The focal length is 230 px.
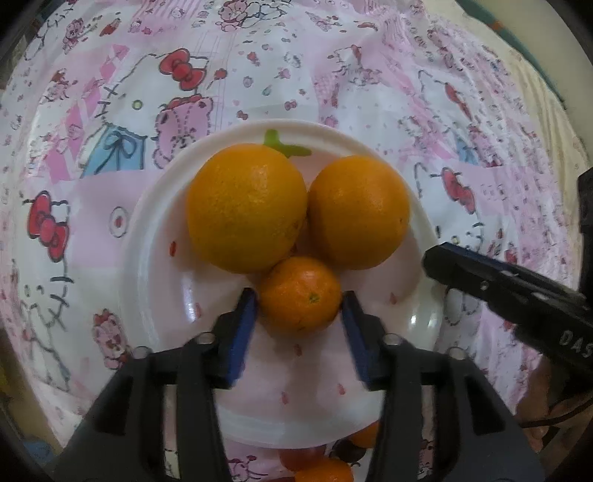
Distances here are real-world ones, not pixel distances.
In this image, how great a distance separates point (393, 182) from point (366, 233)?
0.032 metres

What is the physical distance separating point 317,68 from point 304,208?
0.462 feet

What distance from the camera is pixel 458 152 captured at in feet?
0.599

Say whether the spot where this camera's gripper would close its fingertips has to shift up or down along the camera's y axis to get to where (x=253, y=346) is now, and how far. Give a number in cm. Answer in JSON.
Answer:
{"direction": "down", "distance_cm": 2.9}

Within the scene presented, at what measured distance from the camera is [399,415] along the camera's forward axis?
0.042 meters

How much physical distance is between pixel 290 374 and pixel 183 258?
0.093m

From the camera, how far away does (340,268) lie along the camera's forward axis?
0.145 metres

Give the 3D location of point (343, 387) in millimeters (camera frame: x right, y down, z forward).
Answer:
(29, 95, 121)

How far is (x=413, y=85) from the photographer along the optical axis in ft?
0.643

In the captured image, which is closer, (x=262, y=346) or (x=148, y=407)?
(x=148, y=407)

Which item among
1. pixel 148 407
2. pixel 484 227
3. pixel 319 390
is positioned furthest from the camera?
pixel 484 227

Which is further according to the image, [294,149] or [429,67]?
[429,67]

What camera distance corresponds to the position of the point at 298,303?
102mm

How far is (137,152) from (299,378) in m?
0.176

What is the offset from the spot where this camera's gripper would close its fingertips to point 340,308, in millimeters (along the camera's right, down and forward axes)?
(22, 2, -18)

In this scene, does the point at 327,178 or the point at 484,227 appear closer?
the point at 327,178

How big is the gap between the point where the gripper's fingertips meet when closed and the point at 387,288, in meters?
0.065

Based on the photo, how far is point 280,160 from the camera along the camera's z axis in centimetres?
9.6

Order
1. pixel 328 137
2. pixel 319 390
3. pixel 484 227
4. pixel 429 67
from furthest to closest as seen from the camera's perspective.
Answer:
pixel 429 67 > pixel 484 227 > pixel 328 137 > pixel 319 390

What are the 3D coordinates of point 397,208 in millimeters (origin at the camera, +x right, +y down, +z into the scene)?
(51, -15, 109)

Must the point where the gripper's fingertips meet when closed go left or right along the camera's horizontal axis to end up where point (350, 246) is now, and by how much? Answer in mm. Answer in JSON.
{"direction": "right", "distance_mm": 26}

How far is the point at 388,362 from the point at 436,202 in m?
0.144

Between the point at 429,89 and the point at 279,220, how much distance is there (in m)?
0.264

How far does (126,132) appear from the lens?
0.112 m

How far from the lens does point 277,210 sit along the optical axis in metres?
0.093

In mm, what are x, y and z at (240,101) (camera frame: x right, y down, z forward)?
(-41, -97, 138)

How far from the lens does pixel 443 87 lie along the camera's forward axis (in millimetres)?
203
